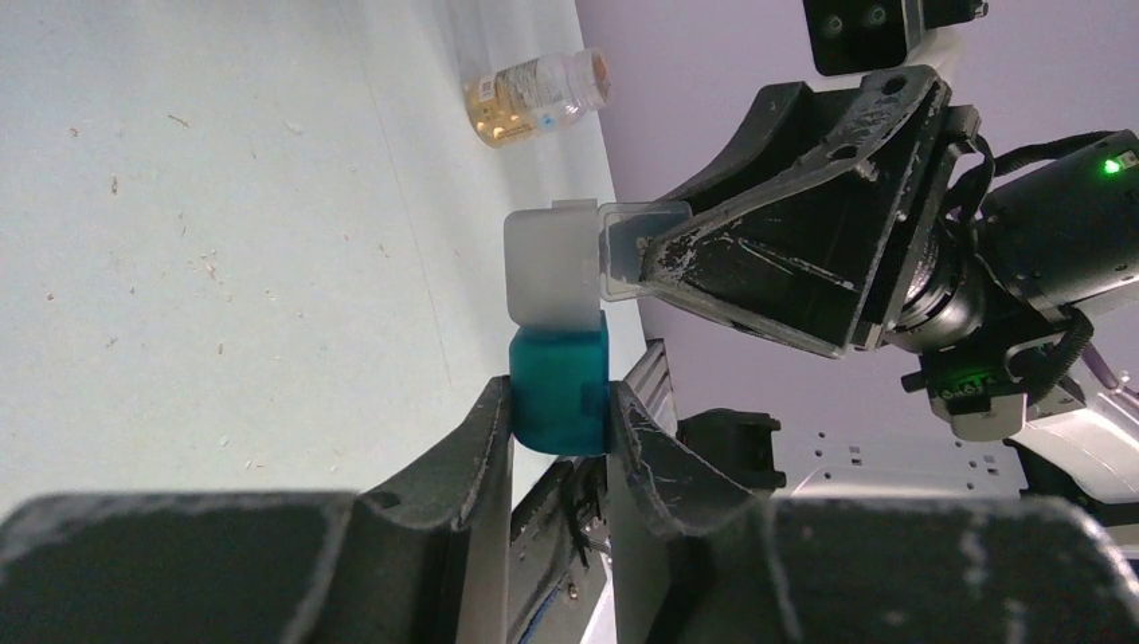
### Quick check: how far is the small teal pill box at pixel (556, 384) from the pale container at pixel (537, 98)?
31.4 centimeters

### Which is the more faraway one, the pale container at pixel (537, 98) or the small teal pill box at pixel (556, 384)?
The pale container

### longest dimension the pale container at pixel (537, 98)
9.9 centimeters

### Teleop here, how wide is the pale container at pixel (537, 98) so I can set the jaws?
4.9 centimeters

